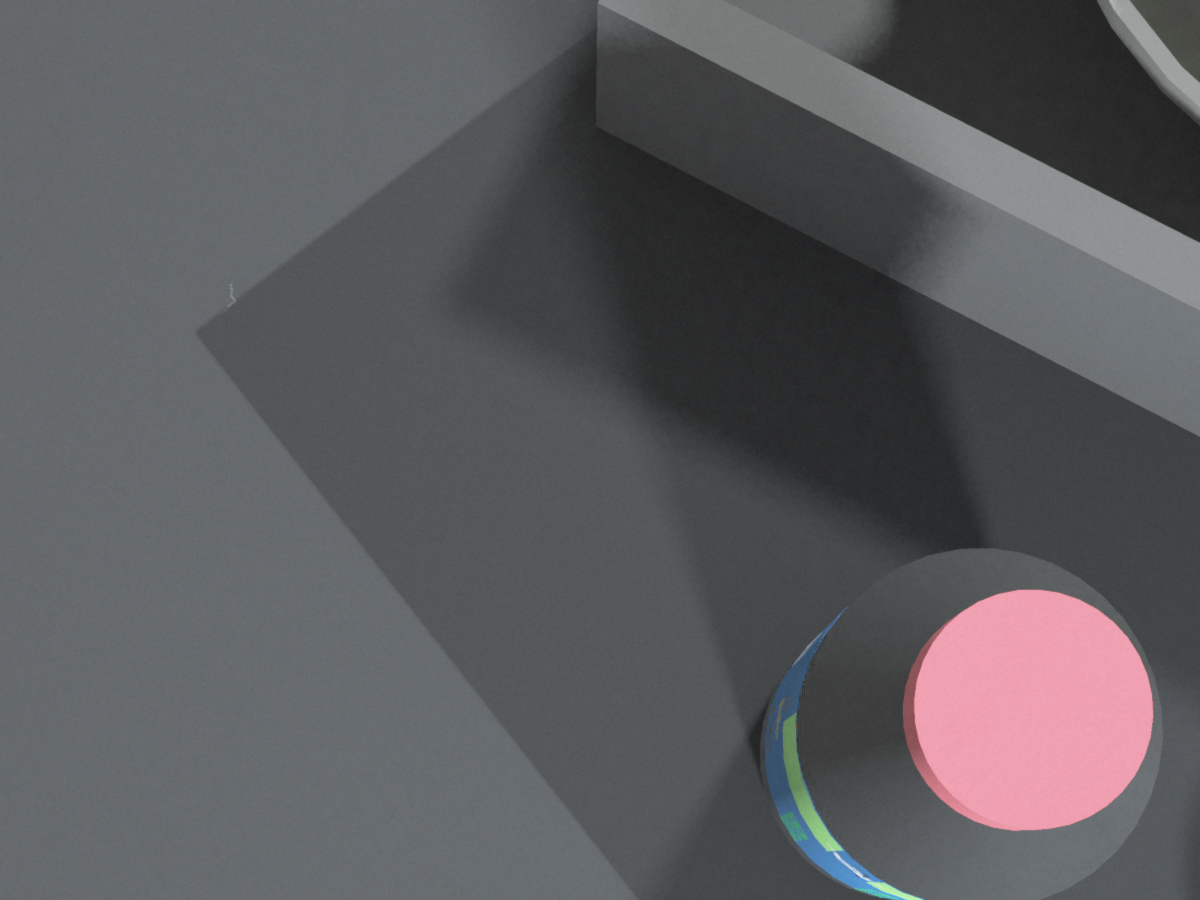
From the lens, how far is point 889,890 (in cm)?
42.7

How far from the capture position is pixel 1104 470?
512mm

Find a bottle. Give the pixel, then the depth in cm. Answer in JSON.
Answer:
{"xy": [965, 733], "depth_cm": 35.6}

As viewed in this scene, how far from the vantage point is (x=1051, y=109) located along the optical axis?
0.52 meters

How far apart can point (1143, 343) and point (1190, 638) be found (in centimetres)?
6.3

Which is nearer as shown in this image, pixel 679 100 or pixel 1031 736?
pixel 1031 736

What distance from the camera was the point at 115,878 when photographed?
19.70 inches

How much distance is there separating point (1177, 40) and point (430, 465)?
0.497ft

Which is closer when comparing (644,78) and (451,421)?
(644,78)

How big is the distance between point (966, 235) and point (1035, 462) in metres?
0.06

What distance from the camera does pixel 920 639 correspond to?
0.38 meters

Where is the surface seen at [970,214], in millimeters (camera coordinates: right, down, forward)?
(59, -37, 453)

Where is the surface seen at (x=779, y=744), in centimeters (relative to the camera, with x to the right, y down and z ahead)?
(2.9, 4.7, 45.2)

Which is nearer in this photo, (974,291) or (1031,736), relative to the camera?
(1031,736)

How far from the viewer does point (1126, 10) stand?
45.6 centimetres

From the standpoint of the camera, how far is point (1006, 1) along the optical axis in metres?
0.52

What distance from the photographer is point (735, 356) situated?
20.25 inches

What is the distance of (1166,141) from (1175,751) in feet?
0.36
